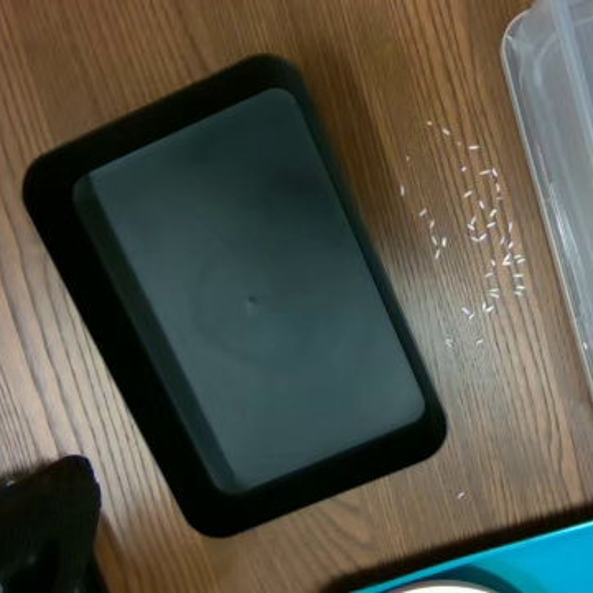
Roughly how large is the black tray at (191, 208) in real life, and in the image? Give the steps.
Real span ≈ 28.7 cm
Edges: (148, 106), (322, 499)
Apparent span = √((322 − 148)² + (499 − 106)²) = 430 px
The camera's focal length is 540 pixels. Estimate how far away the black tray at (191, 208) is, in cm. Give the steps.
Distance = focal length × real span ÷ apparent span = 540 × 28.7 ÷ 430 = 36.0 cm
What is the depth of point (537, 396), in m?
0.381
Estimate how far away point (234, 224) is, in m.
0.365
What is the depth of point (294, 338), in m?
0.377
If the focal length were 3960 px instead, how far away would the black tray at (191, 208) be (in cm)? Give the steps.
Distance = focal length × real span ÷ apparent span = 3960 × 28.7 ÷ 430 = 264.3 cm
